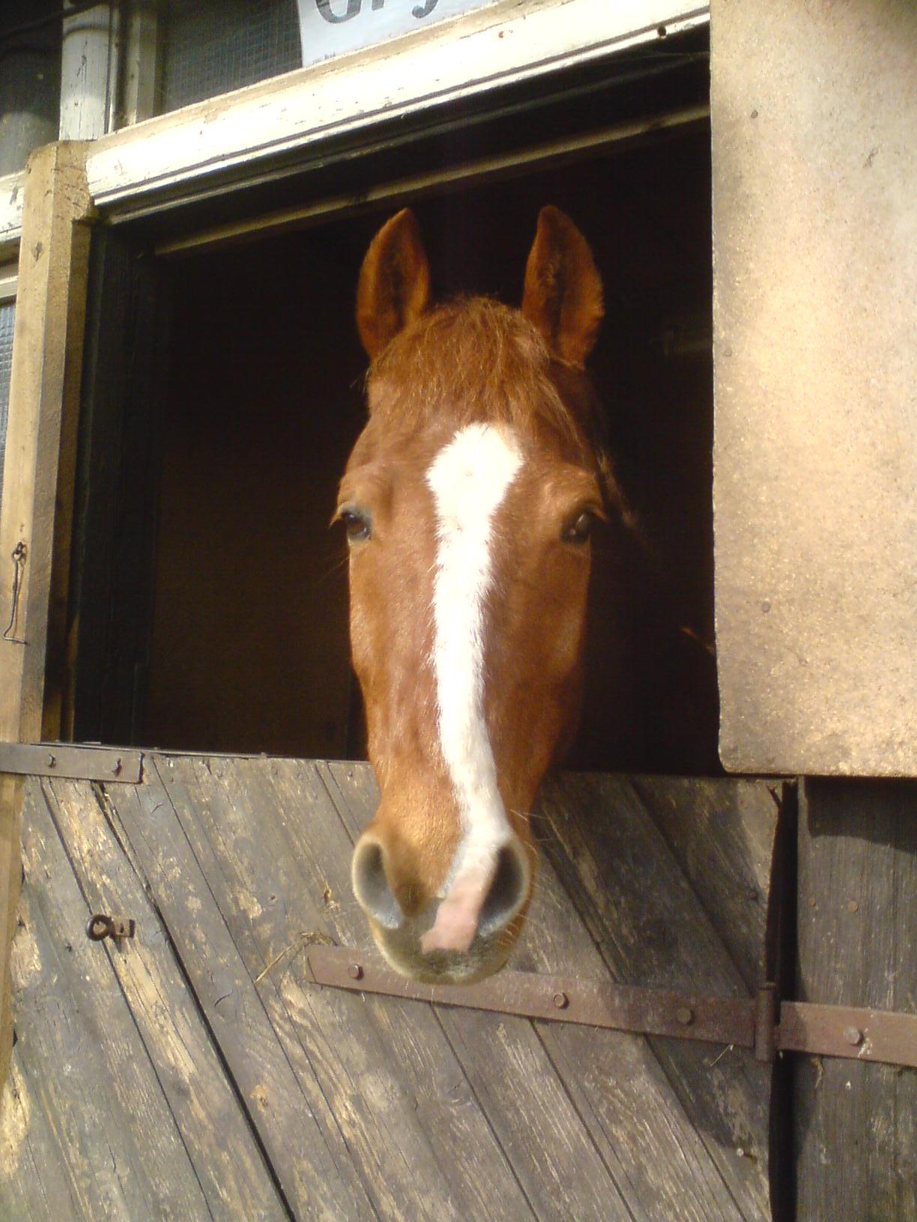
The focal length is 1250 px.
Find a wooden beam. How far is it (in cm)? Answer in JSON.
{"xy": [439, 182], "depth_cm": 148.7}
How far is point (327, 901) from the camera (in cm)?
135.7
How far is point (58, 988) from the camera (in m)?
1.543
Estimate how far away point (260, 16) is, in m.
1.622
